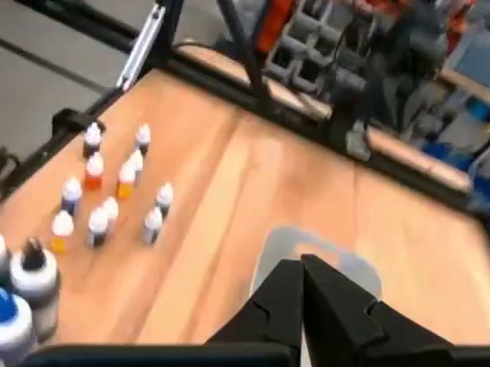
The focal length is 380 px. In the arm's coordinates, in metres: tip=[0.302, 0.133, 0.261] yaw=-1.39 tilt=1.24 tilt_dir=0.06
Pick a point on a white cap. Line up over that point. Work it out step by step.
White cap: at (63, 220)
Going straight down, the gripper lands: below the image
Error right in the image ≈ -0.136 m
Error up in the image ≈ 0.185 m
Image right, in the arm's axes = (cos(yaw), sin(yaw)) = (cos(-1.39), sin(-1.39)) = (0.180, -0.984)
Image up, in the arm's axes = (-sin(yaw), cos(yaw)) = (0.984, 0.180)
Move = error right × image right + error up × image up = -0.136 × (0.180, -0.984) + 0.185 × (0.984, 0.180) = (0.158, 0.167) m
Target = tip + move = (0.302, 0.133) + (0.158, 0.167) = (0.460, 0.300) m
Distance to move = √(0.158² + 0.167²) = 0.230 m
Lined up already (within 0.02 m)? 0.230 ≥ 0.02, so no
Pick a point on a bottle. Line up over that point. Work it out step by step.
Bottle: at (33, 265)
Going straight down, the gripper lands: below the image
Error right in the image ≈ -0.118 m
Error up in the image ≈ 0.090 m
Image right, in the arm's axes = (cos(yaw), sin(yaw)) = (cos(-1.39), sin(-1.39)) = (0.180, -0.984)
Image up, in the arm's axes = (-sin(yaw), cos(yaw)) = (0.984, 0.180)
Move = error right × image right + error up × image up = -0.118 × (0.180, -0.984) + 0.090 × (0.984, 0.180) = (0.067, 0.132) m
Target = tip + move = (0.302, 0.133) + (0.067, 0.132) = (0.369, 0.265) m
Distance to move = √(0.067² + 0.132²) = 0.148 m
Lined up already (within 0.02 m)? 0.148 ≥ 0.02, so no
